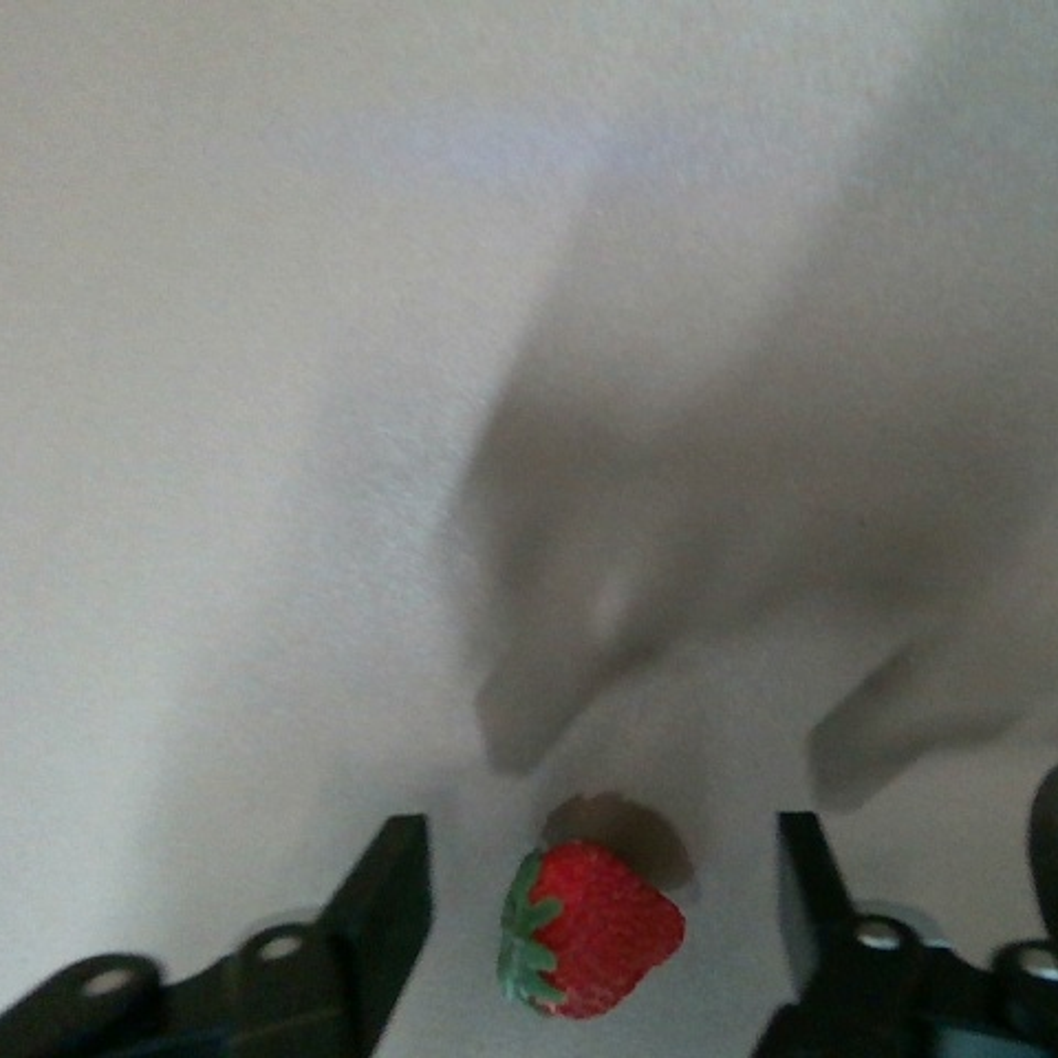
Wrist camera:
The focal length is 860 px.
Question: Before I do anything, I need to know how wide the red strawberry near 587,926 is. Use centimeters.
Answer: 3.0 centimeters

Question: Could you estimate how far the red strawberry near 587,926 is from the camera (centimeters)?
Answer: 15.7 centimeters

